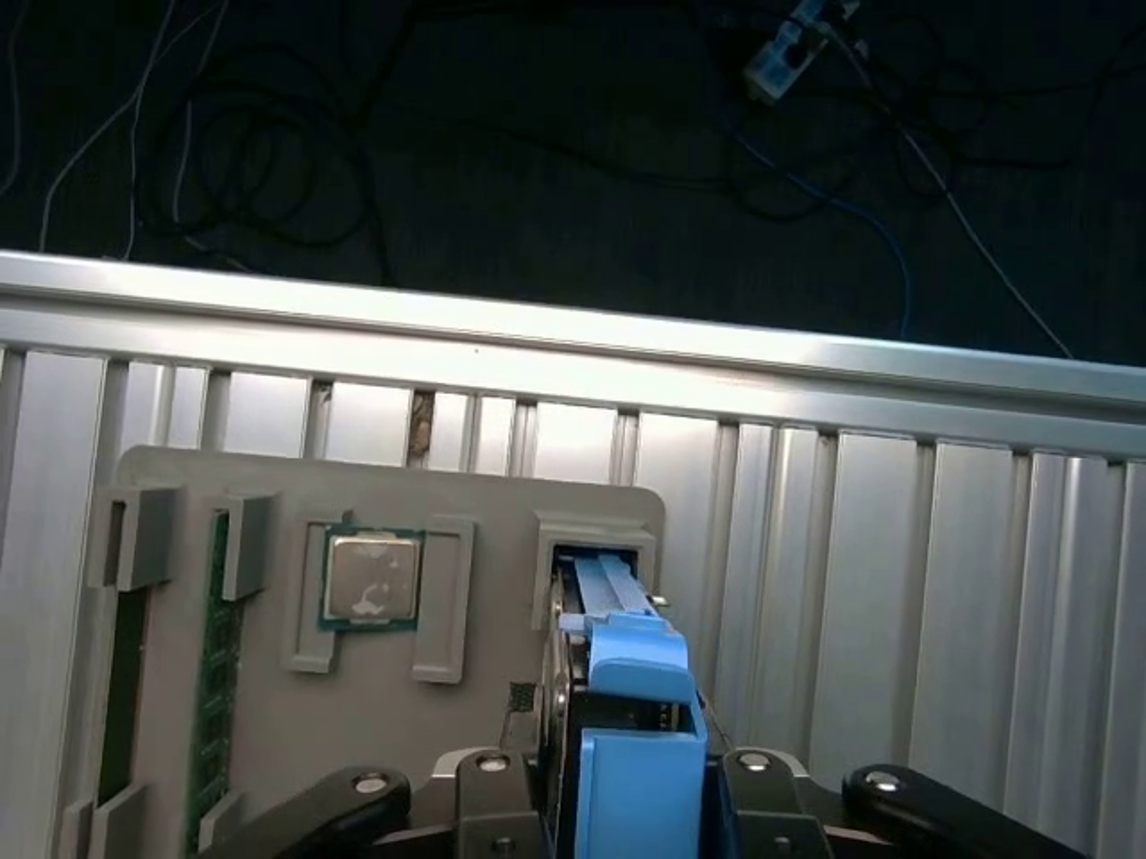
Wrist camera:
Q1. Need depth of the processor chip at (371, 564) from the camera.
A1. 253 mm

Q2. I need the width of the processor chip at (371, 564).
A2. 33 mm

